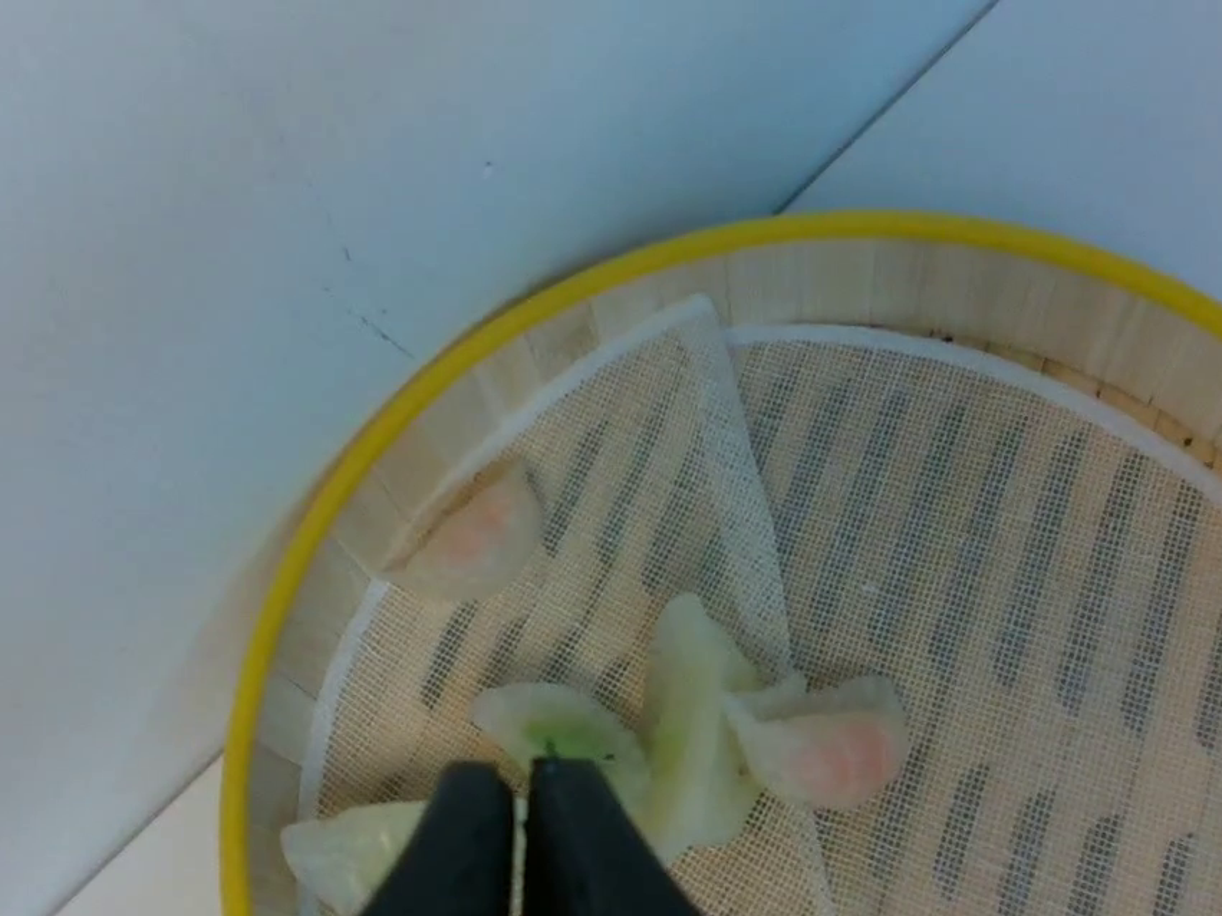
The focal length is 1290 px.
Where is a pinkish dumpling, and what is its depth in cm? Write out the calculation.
Position in the image: (823, 741)
Endpoints: (809, 694), (841, 807)
Span in pixels = sqrt((841 - 809)^2 + (807 - 694)^2) = 117 px
True span ≈ 2.6 cm
Depth = focal length * true span / span in pixels = 1290 * 2.6 / 117 = 28.7 cm
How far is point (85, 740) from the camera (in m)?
0.306
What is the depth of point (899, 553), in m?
0.315
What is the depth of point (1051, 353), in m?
0.323
